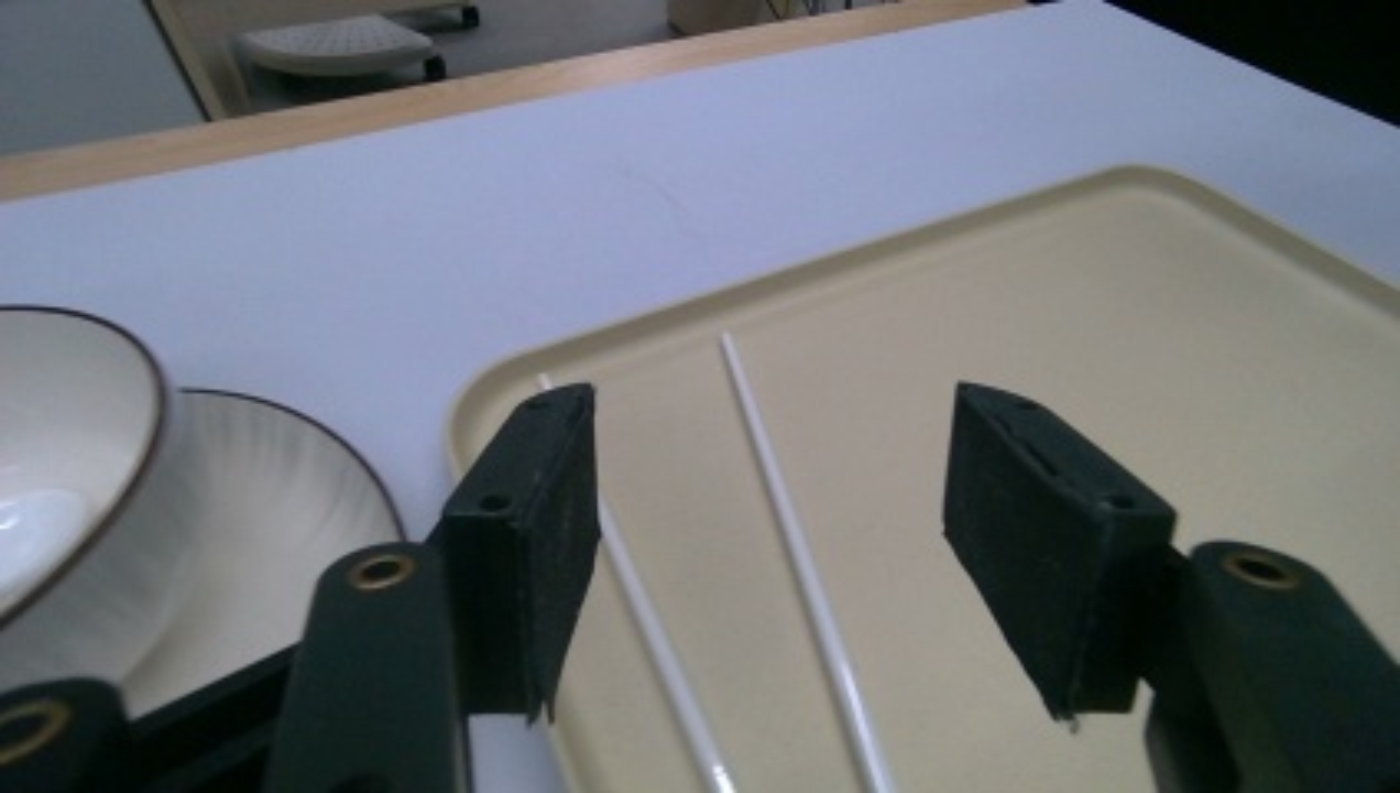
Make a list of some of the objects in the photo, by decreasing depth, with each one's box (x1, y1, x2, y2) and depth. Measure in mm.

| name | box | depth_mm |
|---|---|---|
| beige tray | [449, 169, 1400, 793] | 277 |
| white plate | [122, 390, 403, 717] | 212 |
| white stick | [598, 492, 736, 793] | 187 |
| white bowl | [0, 307, 192, 691] | 136 |

